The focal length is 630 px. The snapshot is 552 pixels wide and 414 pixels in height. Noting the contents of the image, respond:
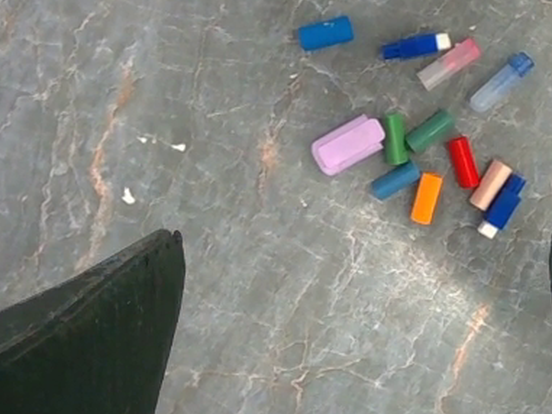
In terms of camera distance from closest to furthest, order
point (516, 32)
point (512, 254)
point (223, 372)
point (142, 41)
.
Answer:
1. point (516, 32)
2. point (512, 254)
3. point (142, 41)
4. point (223, 372)

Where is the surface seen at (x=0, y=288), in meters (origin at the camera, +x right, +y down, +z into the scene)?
(-0.179, 0.053, 0.450)

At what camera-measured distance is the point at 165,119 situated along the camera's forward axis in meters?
0.407

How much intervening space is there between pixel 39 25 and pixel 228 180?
15.4 cm

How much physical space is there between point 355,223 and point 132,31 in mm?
184

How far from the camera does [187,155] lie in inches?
16.08

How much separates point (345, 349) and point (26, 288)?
21.4cm

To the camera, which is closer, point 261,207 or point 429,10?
point 429,10

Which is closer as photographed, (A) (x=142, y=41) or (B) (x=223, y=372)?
(A) (x=142, y=41)

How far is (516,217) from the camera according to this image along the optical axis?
0.372m

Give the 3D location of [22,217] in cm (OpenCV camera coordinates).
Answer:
(-16.3, 0.6, 43.9)

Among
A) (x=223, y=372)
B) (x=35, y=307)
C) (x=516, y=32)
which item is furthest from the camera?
(x=223, y=372)

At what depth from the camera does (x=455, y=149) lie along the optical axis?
14.41 inches

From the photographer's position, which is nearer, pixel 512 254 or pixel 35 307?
pixel 35 307

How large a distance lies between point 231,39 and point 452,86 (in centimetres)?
14.0

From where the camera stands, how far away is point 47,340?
9.4 cm

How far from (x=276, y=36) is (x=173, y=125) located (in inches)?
3.38

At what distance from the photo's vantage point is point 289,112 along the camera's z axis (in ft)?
1.280

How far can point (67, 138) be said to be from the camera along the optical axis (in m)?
0.423

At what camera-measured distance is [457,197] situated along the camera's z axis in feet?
1.240

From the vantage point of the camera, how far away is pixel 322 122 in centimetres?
38.7

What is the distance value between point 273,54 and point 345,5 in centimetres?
5.4

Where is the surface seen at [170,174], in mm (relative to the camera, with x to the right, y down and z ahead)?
(-65, -21, 413)
